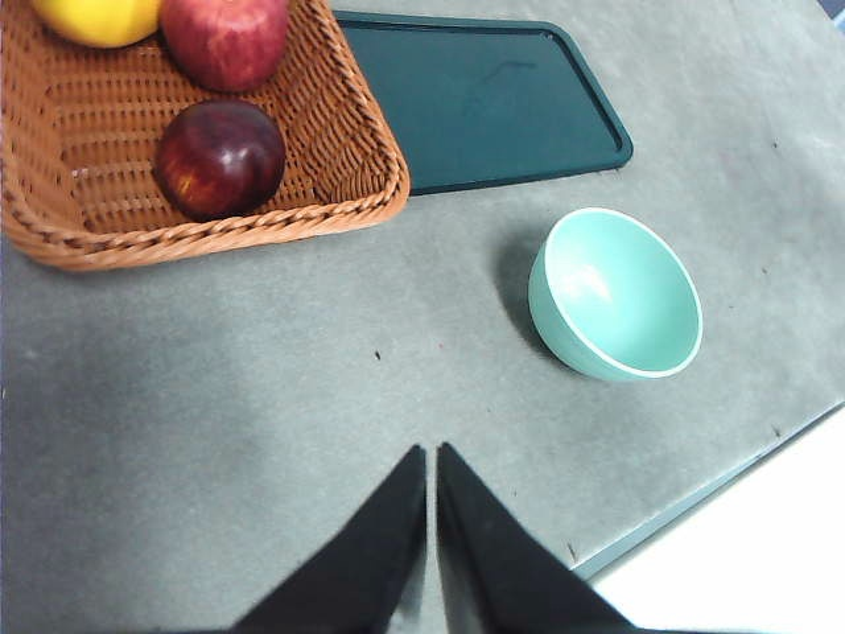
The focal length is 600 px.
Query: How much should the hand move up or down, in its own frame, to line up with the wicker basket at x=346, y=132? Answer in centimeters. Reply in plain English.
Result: It's 4.9 centimeters up in the gripper's frame.
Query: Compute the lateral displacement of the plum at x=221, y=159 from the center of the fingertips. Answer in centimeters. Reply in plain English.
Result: Estimate: 10.4 centimeters left.
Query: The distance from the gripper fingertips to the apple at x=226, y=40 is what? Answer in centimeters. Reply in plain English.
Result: 29.3 centimeters in a straight line.
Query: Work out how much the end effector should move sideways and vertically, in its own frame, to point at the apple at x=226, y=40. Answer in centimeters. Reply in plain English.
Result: The gripper should go 11.2 centimeters left and 9.8 centimeters up.
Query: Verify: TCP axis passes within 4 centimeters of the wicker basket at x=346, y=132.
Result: no
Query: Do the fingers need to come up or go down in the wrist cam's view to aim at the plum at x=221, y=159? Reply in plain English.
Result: Head up to aim at the plum at x=221, y=159.
